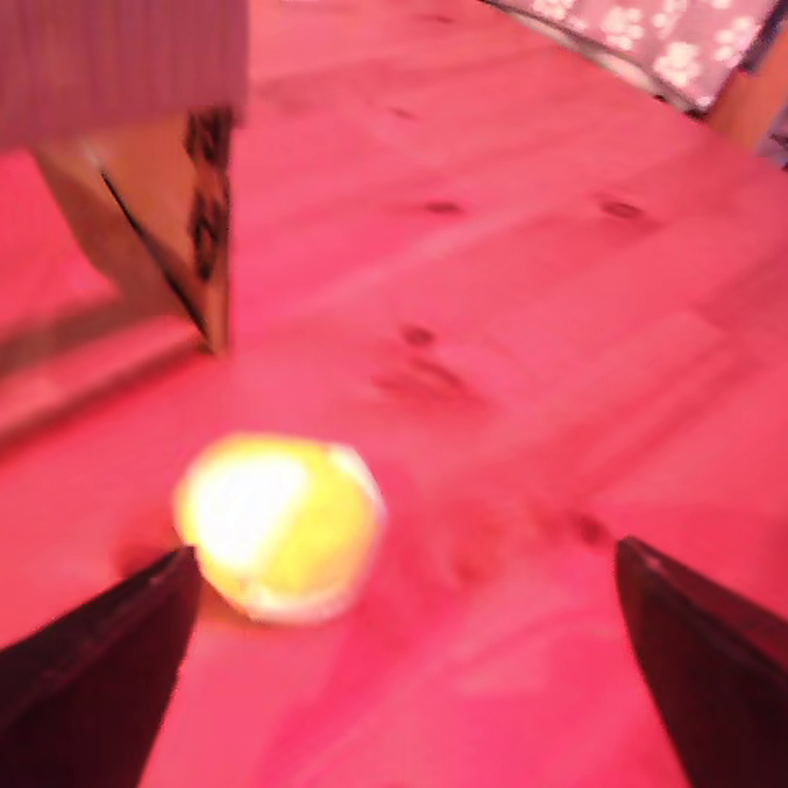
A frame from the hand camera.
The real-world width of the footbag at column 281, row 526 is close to 6 cm.
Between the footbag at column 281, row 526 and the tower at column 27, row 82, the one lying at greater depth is the footbag.
